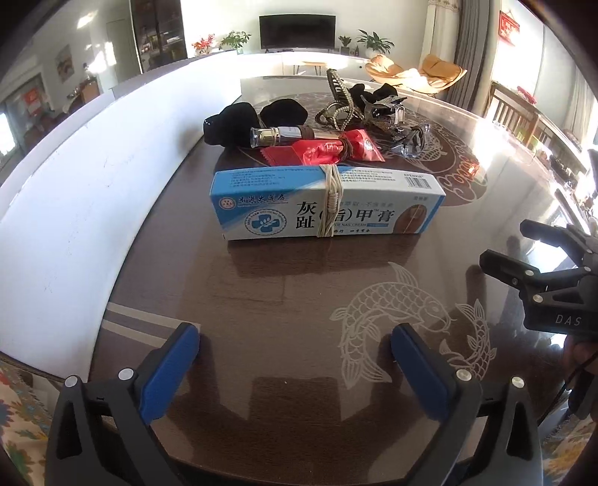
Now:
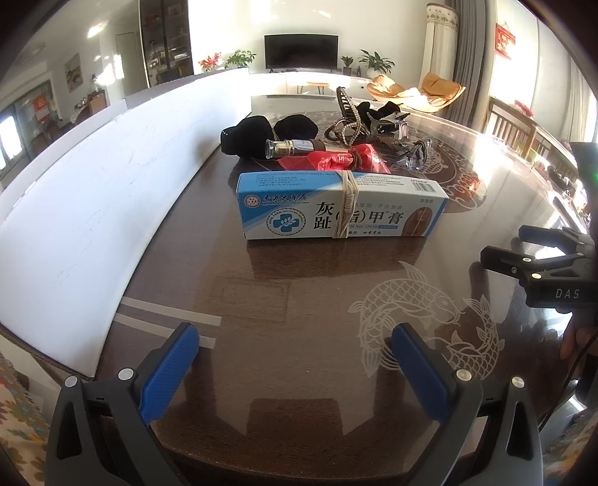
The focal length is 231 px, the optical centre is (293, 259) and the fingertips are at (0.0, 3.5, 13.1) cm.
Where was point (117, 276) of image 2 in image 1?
[101, 282]
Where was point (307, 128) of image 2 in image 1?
[296, 113]
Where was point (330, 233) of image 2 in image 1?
[314, 232]
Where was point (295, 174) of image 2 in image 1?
[274, 171]
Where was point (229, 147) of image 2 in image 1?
[211, 137]
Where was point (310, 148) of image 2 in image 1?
[298, 136]
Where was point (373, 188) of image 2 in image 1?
[360, 186]
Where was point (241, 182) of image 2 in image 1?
[215, 183]
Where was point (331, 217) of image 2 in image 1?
[315, 216]
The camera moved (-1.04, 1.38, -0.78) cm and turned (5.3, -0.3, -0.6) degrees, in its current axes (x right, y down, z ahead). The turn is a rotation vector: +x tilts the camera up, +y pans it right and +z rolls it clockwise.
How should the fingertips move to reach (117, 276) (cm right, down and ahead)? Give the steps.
Match in image 1: (101, 282)
Lens distortion: too large to triangulate
Depth by eye ≈ 12.1 cm
Right of the camera ≈ -11.7 cm
Down from the camera ≈ 1.2 cm
From the fingertips = (right, down, depth) − fingertips = (-11.7, 1.2, 12.1) − (0.0, 3.5, 13.1) = (-11.7, -2.3, -1.0) cm
Between the fingers? no
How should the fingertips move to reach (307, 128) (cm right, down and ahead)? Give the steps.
Match in image 1: (296, 113)
Lens distortion: too large to triangulate
Depth by eye ≈ 23.2 cm
Right of the camera ≈ 1.7 cm
Down from the camera ≈ -14.9 cm
From the fingertips = (right, down, depth) − fingertips = (1.7, -14.9, 23.2) − (0.0, 3.5, 13.1) = (1.7, -18.4, 10.1) cm
Between the fingers? no
